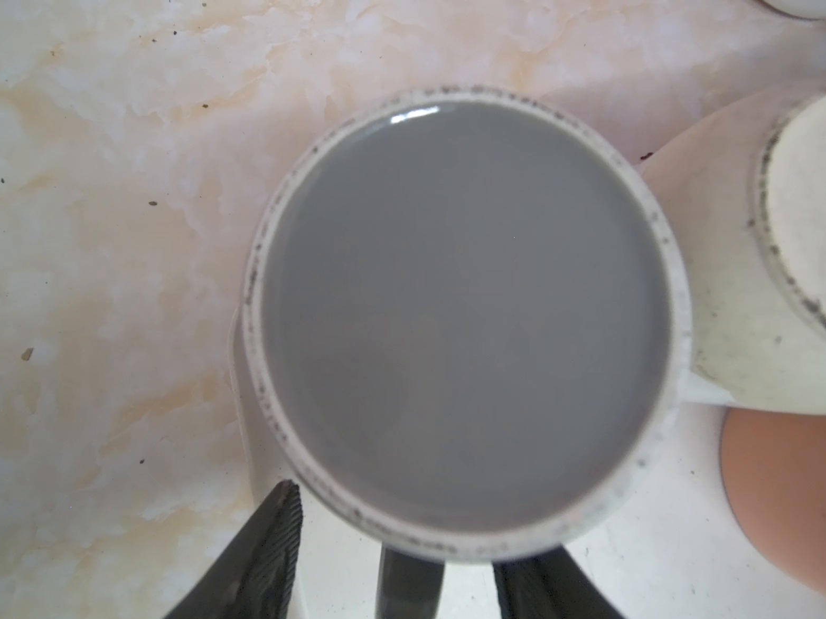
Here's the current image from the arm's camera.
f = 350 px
gripper to the mug at 773,194: go left or go right?
=> right
How much more forward travel do the fingers need to be level with the mug at 773,194? Report lengths in centimetres. Just the number.
=> 2.2
Is the mug at 773,194 higher or lower than the gripper's aim point in the wrist camera, and by what distance? Report lengths in centimetres. Just the number. Positive means up.
=> 7.1
